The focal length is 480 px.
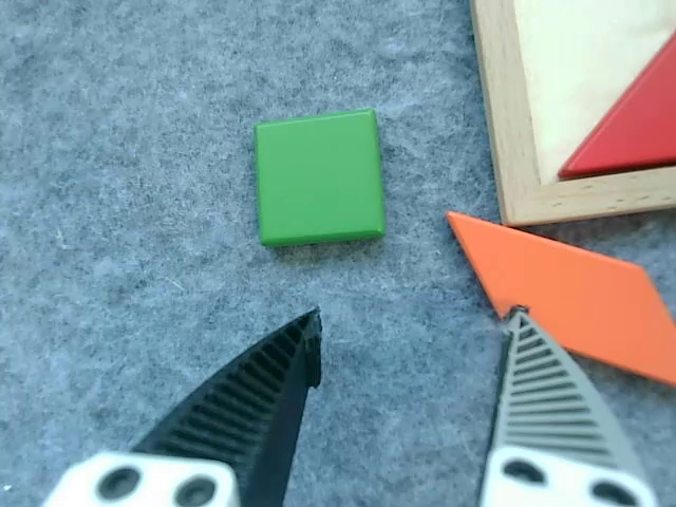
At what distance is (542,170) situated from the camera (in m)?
0.124

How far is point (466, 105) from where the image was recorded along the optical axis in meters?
0.134

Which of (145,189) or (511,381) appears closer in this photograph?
(511,381)

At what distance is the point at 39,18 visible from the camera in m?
0.156

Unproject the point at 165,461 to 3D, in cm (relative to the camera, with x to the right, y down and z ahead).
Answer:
(-2.7, 3.2, 7.4)

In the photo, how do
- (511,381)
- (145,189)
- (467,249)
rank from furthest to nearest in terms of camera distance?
(145,189) → (467,249) → (511,381)

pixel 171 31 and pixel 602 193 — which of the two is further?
pixel 171 31

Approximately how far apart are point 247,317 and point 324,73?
7.5 centimetres

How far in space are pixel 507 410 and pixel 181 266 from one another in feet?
0.317

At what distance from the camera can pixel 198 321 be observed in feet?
0.458

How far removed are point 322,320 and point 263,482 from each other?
5.6 cm

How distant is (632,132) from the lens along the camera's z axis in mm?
119

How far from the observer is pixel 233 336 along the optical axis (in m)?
0.138

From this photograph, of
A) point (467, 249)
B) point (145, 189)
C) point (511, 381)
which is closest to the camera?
point (511, 381)

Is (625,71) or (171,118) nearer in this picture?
(625,71)

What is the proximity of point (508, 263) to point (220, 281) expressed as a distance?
0.262 ft

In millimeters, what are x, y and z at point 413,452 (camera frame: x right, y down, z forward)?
(20, 54, 128)

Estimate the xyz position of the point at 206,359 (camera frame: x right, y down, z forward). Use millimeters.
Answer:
(-38, 31, 138)

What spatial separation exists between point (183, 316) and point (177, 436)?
5.8 centimetres

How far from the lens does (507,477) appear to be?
7.7 centimetres

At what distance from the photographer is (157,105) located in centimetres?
14.7

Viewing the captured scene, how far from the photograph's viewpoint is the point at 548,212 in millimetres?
120

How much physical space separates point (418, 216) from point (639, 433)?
0.079m
